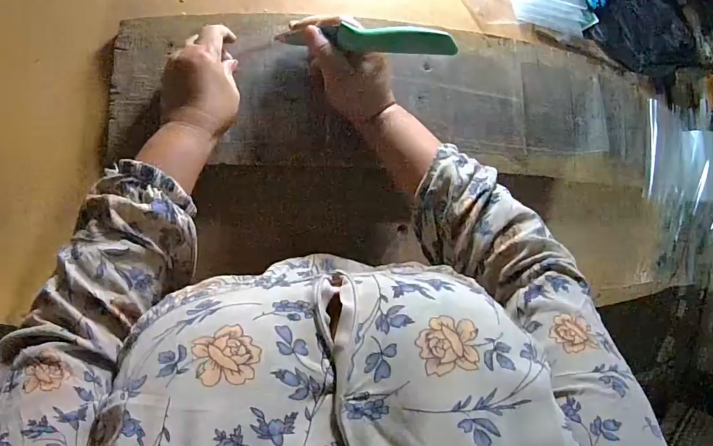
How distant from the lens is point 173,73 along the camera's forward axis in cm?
31.8

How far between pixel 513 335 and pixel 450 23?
0.385 meters

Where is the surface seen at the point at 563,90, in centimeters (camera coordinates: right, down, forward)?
(27.1, -15.9, 47.6)

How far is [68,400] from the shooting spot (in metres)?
0.194

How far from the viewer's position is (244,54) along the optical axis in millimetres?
395

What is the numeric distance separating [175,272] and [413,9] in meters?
0.392

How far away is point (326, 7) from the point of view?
440 millimetres

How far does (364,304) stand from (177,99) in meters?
0.224

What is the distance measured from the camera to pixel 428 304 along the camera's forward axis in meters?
0.235

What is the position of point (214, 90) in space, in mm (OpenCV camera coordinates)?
(-116, -113, 334)

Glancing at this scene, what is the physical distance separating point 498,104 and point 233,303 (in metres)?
0.366

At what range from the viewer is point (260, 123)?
400 millimetres

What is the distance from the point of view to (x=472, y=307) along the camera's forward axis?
23.8 centimetres

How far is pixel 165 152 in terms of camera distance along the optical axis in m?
0.313

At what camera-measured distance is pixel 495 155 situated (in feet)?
1.510

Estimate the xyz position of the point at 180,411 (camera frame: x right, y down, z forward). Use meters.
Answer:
(-0.078, 0.090, 0.175)
